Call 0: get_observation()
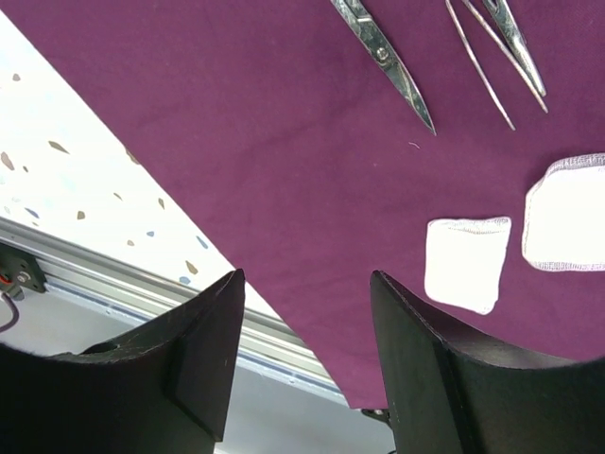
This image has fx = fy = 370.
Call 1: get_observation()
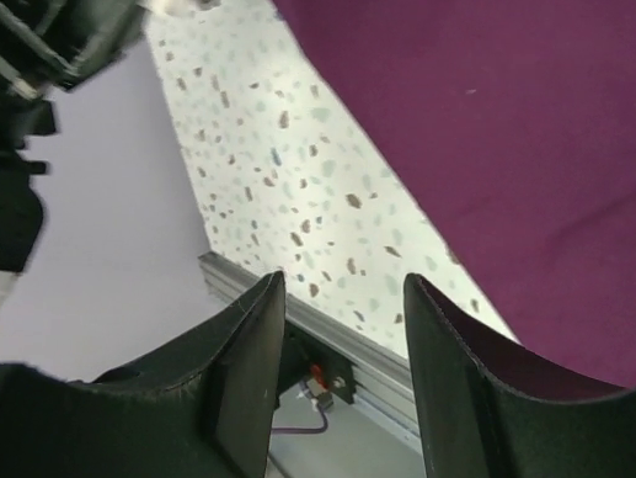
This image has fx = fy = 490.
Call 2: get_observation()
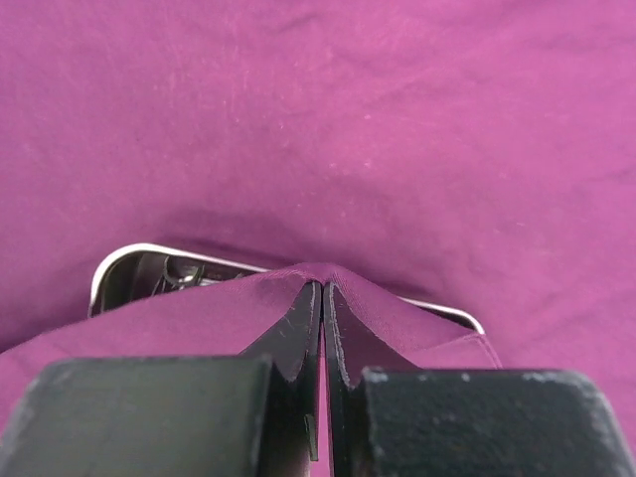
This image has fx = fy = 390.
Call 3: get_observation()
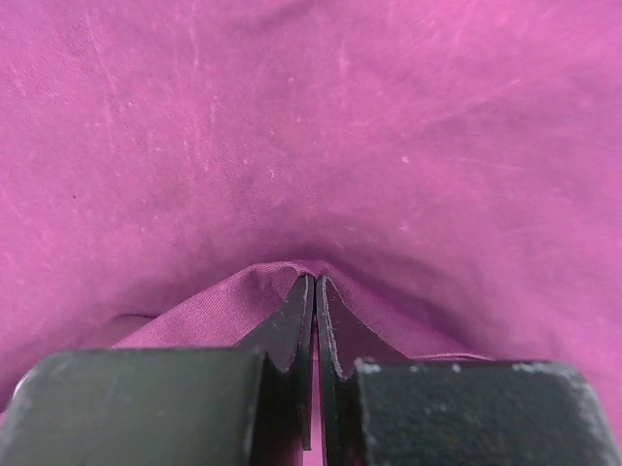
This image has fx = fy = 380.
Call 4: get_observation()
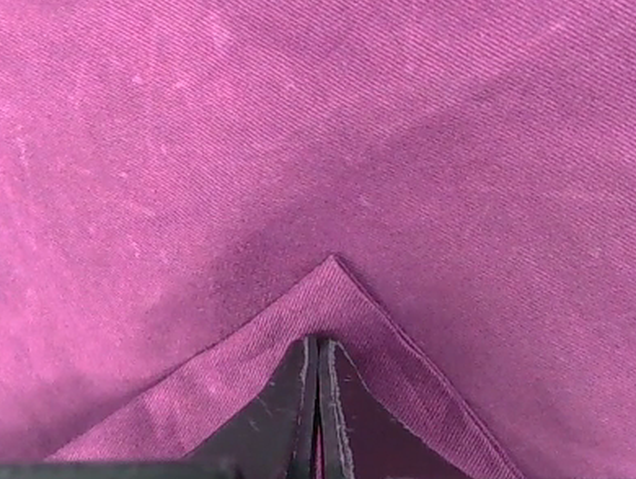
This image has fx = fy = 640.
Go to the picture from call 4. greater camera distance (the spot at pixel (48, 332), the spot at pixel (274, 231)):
the spot at pixel (48, 332)
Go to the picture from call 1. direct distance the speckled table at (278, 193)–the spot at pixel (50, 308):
42 centimeters
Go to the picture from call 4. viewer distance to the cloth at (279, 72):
13 centimeters
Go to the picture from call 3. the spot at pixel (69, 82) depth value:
15 centimeters
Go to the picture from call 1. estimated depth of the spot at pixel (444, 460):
9 centimeters
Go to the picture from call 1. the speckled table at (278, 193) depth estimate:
56 centimeters
